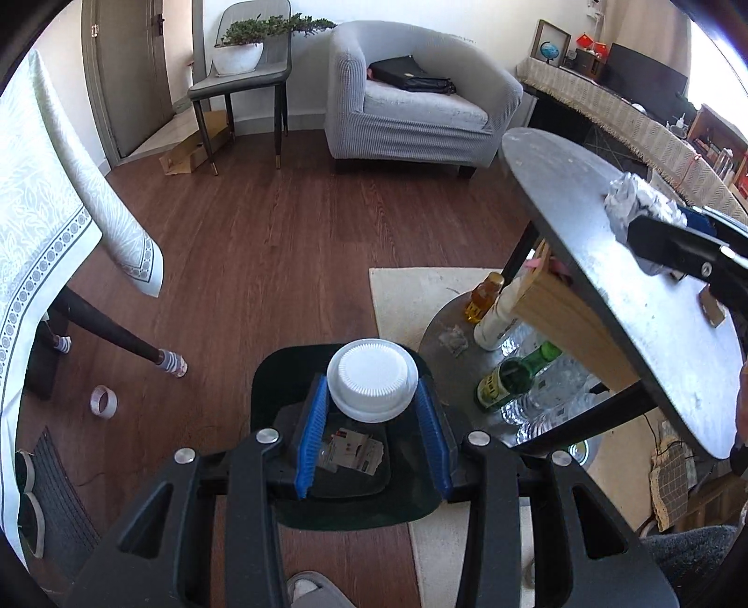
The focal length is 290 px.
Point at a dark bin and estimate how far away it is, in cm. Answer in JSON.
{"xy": [285, 373], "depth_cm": 37.7}
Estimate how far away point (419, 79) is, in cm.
85.0
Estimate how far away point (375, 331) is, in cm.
69.3
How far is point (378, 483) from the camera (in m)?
0.491
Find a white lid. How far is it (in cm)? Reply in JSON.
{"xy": [371, 380], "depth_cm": 11.7}
